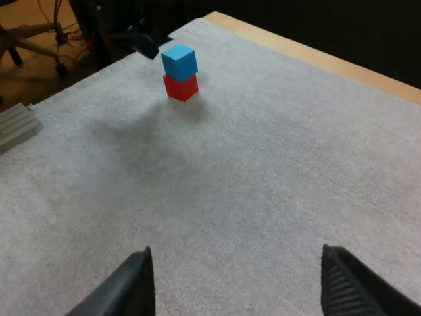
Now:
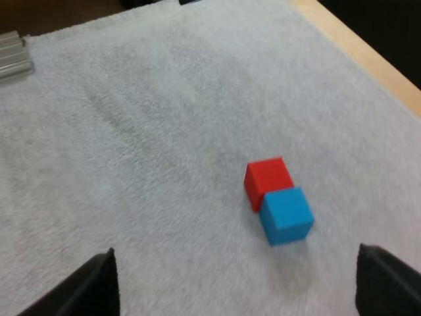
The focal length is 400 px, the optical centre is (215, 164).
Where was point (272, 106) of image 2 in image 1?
[234, 100]
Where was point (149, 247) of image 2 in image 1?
[169, 214]
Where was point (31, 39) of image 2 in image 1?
[33, 106]
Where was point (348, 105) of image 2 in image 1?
[292, 84]
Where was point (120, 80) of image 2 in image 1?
[112, 115]
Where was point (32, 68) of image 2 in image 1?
[40, 125]
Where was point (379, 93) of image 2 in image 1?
[312, 70]
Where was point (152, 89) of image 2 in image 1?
[139, 114]
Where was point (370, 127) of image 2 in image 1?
[312, 93]
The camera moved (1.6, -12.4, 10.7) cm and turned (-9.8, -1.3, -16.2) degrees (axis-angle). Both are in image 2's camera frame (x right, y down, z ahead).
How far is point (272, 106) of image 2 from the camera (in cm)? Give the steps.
Same point in image 1: (234, 100)
Lens distortion: small
Without the rotation = (234, 100) rotated by (9.8, 1.3, 16.2) degrees = (272, 38)
Parallax in y = 38 - 106 = -68 px
Pixels from centre = 38 - 164 = -126 px
Depth = (focal length × move down - pixels from centre × move ahead) / parallax = (400 × (-12.4) - (-126) × 10.7) / (-68) = (-4960 - (-1348.2)) / (-68) = -3611.8 / (-68) = 53.1 cm
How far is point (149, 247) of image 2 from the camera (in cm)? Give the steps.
Same point in image 1: (169, 214)
Lens distortion: small
Without the rotation = (169, 214) rotated by (9.8, 1.3, 16.2) degrees = (176, 133)
Parallax in y = 133 - 247 = -114 px
Pixels from centre = 133 - 164 = -31 px
Depth = (focal length × move down - pixels from centre × move ahead) / parallax = (400 × (-12.4) - (-31) × 10.7) / (-114) = (-4960 - (-331.7)) / (-114) = -4628.3 / (-114) = 40.6 cm
